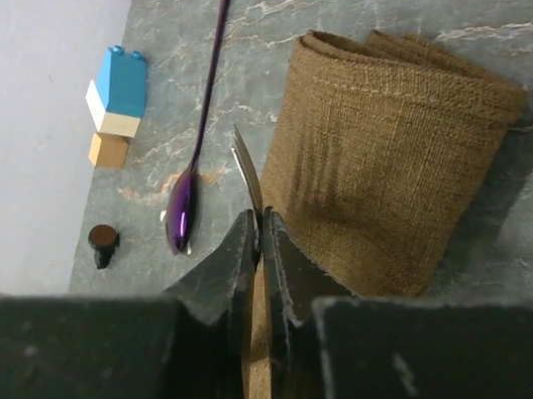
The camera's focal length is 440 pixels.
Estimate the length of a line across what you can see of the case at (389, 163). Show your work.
Real span: about 7.1 cm
Edges: (282, 106), (467, 206)
Span in pixels = sqrt((467 - 282)^2 + (206 - 106)^2) = 210 px
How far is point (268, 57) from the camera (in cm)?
23.5
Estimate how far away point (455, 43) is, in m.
0.149
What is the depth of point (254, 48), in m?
0.247
